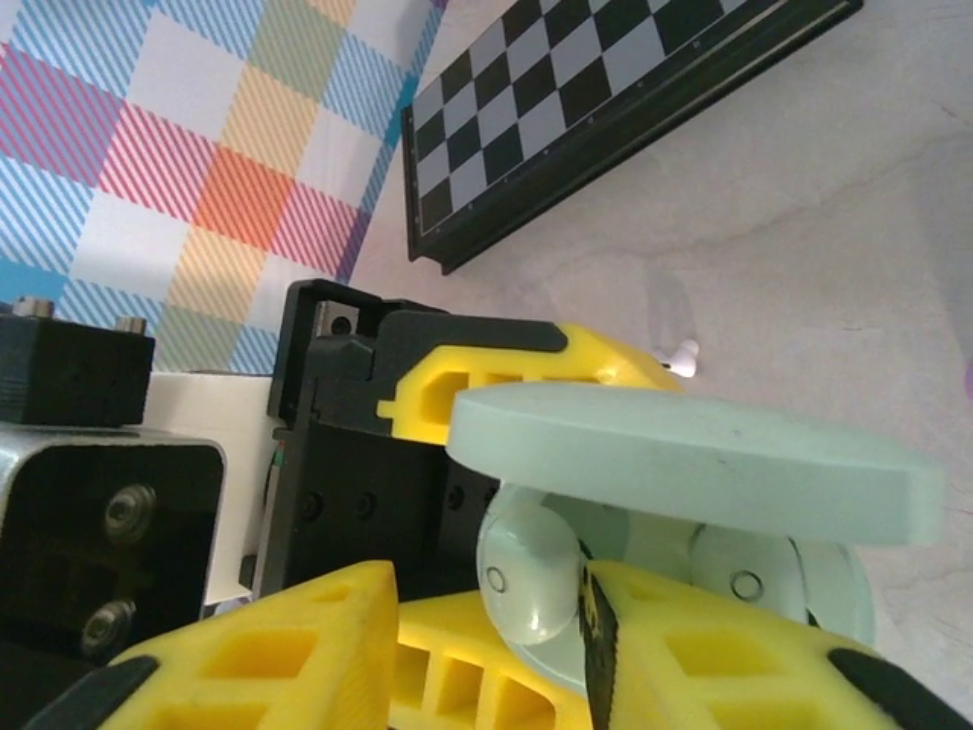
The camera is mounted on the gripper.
Prompt: Suppose you stand behind the camera facing the same way. Which shoulder, left or right, is the lid closer to?
Response: right

Prompt: Which side of the photo, bottom or top, should a crop start from so that the lid disappears before the mint earbud at pixel [532, 586]?
Response: top

Prompt: To touch the lid, would the camera have to travel farther than the mint earbud at pixel [532, 586] is from it?
Response: no

Prompt: Imagine walking toward the camera from a point far beyond both objects along its line of sight. Which would you reach first, the mint earbud at pixel [532, 586] or the lid?
Response: the mint earbud

Prompt: After a left-right flip of the image, is the lid to the right or left of the mint earbud at pixel [532, 586]?
Response: left

Prompt: If a horizontal line sweeps down the photo from its top edge, which would it touch first, the mint earbud at pixel [532, 586] or the lid?
Response: the lid

